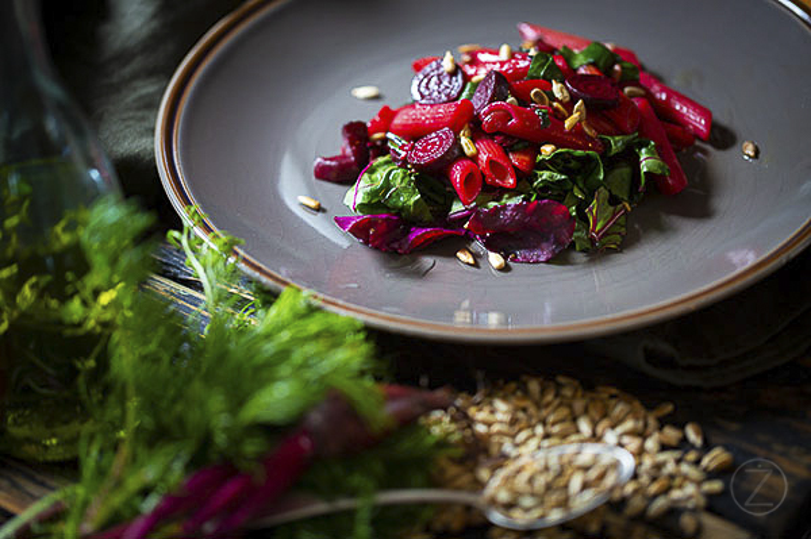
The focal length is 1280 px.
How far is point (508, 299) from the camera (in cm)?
46.9
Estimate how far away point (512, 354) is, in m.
0.468
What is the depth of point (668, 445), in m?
0.431
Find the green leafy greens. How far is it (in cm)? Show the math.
Pixel: (398, 192)
Opposite edges: (352, 188), (449, 200)
Apparent size = √((449 - 352)² + (200 - 188)²) = 98 px
True size ≈ 3.9 cm
Depth = focal length · true size / apparent size = 1280 · 3.9 / 98 = 50.9 cm
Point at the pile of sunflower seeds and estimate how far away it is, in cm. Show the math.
Pixel: (550, 484)
Opposite edges: (484, 496), (618, 472)
Apparent size = √((618 - 484)² + (496 - 472)²) = 136 px
True size ≈ 4.3 cm
Depth = focal length · true size / apparent size = 1280 · 4.3 / 136 = 40.5 cm
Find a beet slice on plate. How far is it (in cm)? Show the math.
Pixel: (594, 89)
Opposite edges: (565, 81), (618, 97)
Apparent size = √((618 - 565)² + (97 - 81)²) = 55 px
True size ≈ 2.2 cm
Depth = focal length · true size / apparent size = 1280 · 2.2 / 55 = 51.2 cm
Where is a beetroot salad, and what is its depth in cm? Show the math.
Pixel: (517, 150)
Opposite edges: (316, 177), (711, 115)
Apparent size = √((711 - 316)² + (177 - 115)²) = 400 px
True size ≈ 15.9 cm
Depth = focal length · true size / apparent size = 1280 · 15.9 / 400 = 50.9 cm
